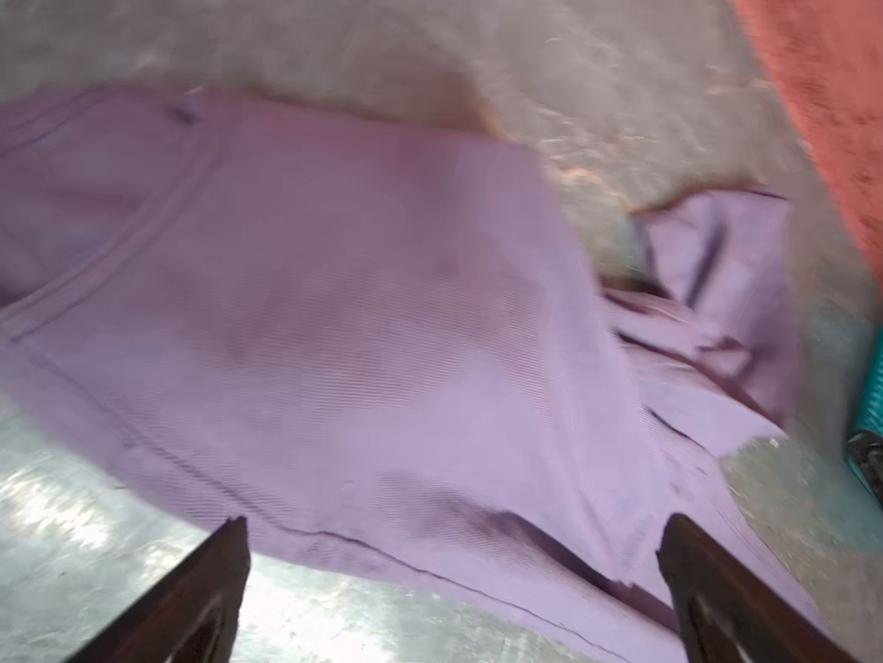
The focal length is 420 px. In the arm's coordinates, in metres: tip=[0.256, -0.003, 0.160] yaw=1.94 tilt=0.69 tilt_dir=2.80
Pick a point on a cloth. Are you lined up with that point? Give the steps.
Cloth: at (375, 404)
Where the gripper would land if lowered vertically: (351, 434)
Error right in the image ≈ 0.008 m
Error up in the image ≈ 0.012 m
Image right, in the arm's axes = (cos(yaw), sin(yaw)) = (cos(1.94), sin(1.94)) = (-0.361, 0.933)
Image up, in the arm's axes = (-sin(yaw), cos(yaw)) = (-0.933, -0.361)
Move = error right * image right + error up * image up = 0.008 * (-0.361, 0.933) + 0.012 * (-0.933, -0.361) = (-0.014, 0.003) m
Target = tip + move = (0.256, -0.003) + (-0.014, 0.003) = (0.242, 0.000) m
Distance to move = sqrt((-0.014)^2 + 0.003^2) = 0.014 m
Lined up (within 0.02 m)? 0.014 < 0.02, so yes
